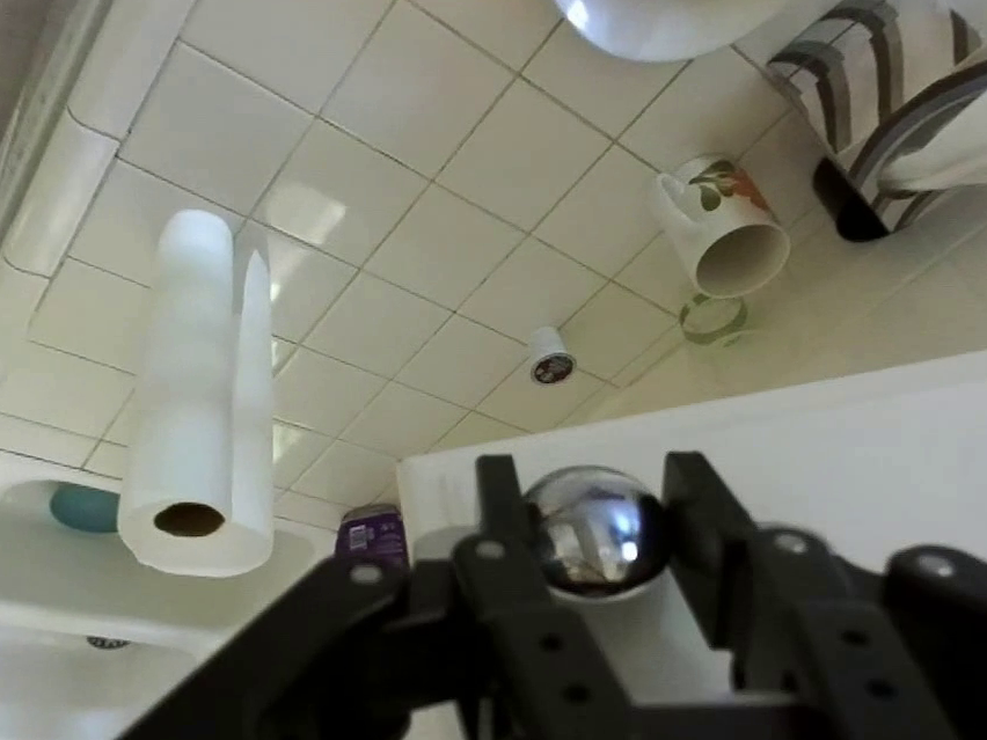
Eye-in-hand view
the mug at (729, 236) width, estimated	7.9 cm
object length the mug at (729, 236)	12.3 cm
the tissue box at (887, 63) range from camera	59.4 cm
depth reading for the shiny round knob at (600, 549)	16.1 cm
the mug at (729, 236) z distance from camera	72.7 cm
